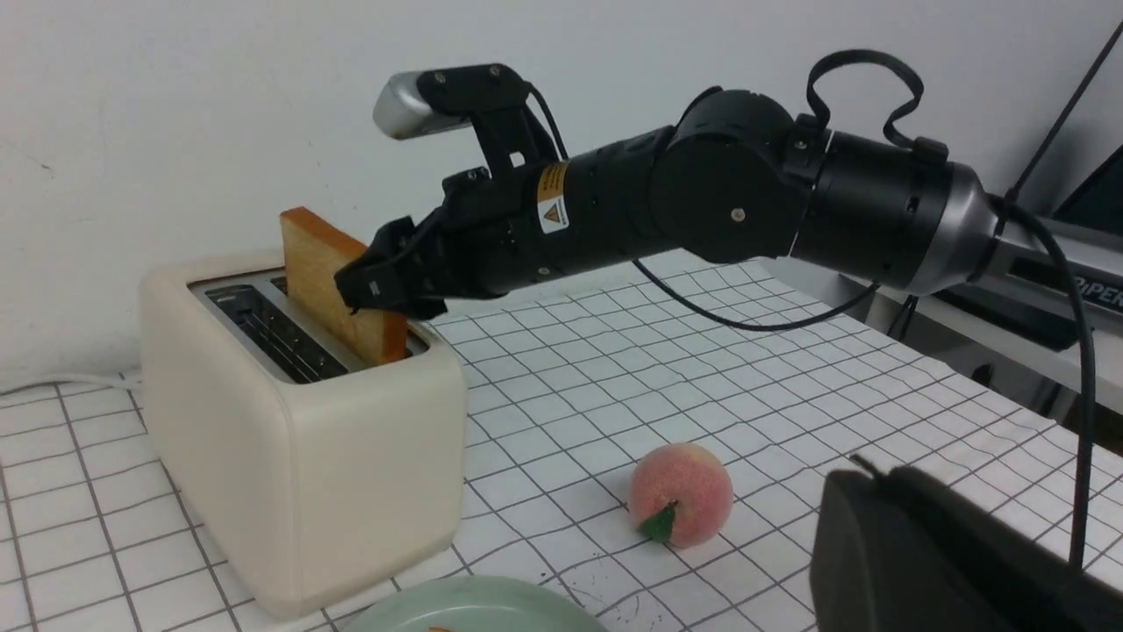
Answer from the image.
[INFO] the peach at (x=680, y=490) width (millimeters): 73
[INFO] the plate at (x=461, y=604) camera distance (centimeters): 49.2
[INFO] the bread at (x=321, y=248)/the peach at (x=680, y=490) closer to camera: bread
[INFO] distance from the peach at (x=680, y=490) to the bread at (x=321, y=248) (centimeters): 28.9
